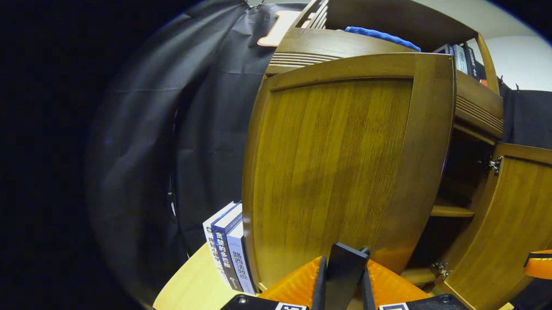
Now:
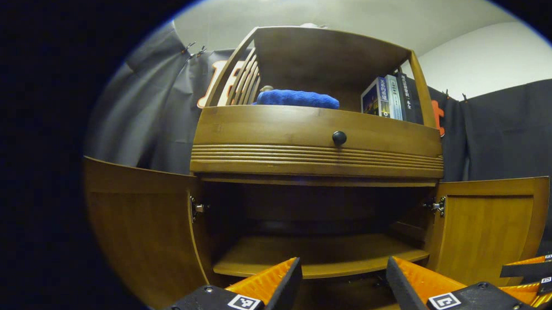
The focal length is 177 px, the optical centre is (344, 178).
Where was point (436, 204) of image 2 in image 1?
[492, 162]
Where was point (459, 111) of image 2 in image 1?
[510, 99]
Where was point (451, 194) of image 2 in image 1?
[508, 155]
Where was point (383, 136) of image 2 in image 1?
[460, 84]
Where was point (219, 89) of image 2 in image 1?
[301, 19]
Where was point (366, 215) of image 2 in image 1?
hidden
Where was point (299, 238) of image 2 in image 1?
hidden
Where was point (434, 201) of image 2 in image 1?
[491, 159]
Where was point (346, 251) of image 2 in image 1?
hidden
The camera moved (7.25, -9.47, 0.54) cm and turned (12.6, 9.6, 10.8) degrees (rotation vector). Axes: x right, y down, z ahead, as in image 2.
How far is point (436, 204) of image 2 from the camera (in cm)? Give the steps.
Same point in image 1: (492, 162)
Lens distortion: too large to triangulate
Depth ≈ 35.9 cm
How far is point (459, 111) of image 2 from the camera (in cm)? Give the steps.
Same point in image 1: (510, 99)
Lens distortion: too large to triangulate
Depth ≈ 98.3 cm
